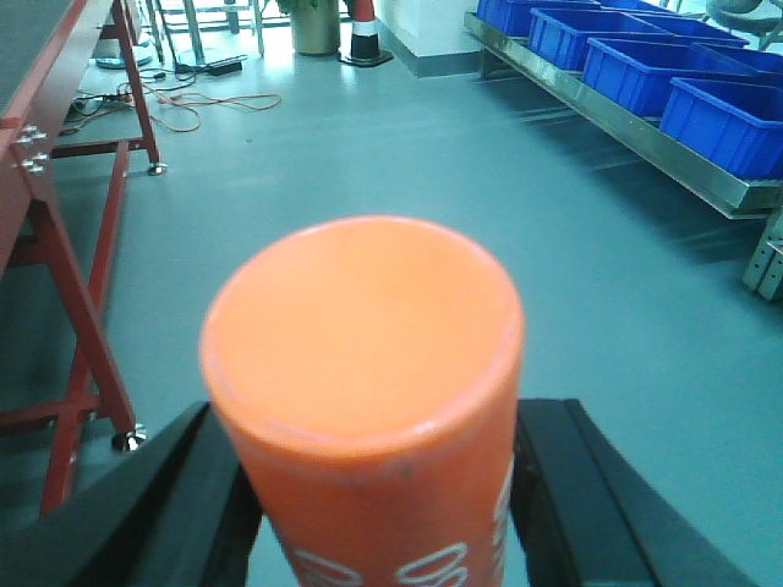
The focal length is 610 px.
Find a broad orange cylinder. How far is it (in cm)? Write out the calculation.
Location: (363, 355)
Endpoints: (211, 401), (516, 401)
Apparent span = 516 − 211 = 305 px
Real span ≈ 4.1 cm
Depth = focal length × real span ÷ apparent span = 610 × 4.1 ÷ 305 = 8.2 cm
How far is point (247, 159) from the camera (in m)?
2.695
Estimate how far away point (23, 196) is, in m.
0.866
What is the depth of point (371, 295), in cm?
9.1
